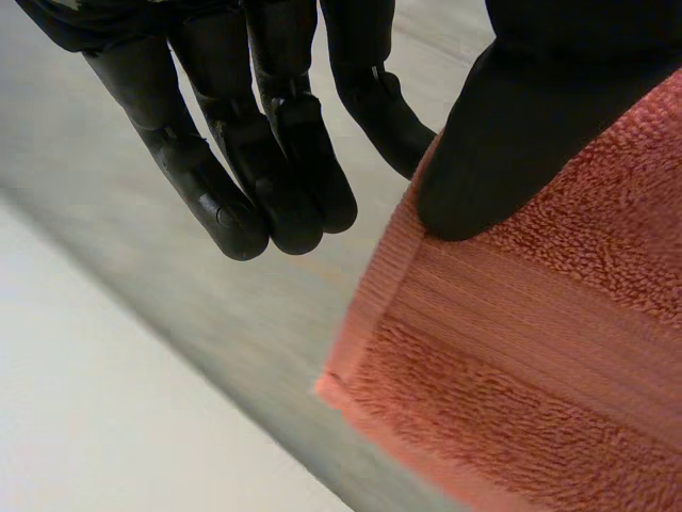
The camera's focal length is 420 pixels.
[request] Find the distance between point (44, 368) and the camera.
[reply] about 695 millimetres
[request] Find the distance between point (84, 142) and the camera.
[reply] about 732 millimetres
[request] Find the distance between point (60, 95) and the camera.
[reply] about 765 millimetres
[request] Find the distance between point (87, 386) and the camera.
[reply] about 664 millimetres
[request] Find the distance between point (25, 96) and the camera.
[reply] about 793 millimetres
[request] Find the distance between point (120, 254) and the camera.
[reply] about 681 millimetres
